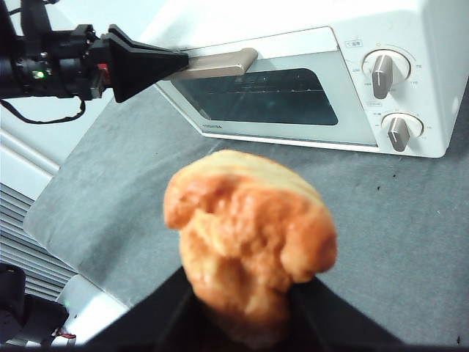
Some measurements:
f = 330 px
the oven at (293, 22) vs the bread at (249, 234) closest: the bread
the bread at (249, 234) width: 0.041 m
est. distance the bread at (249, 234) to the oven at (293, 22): 0.243 m
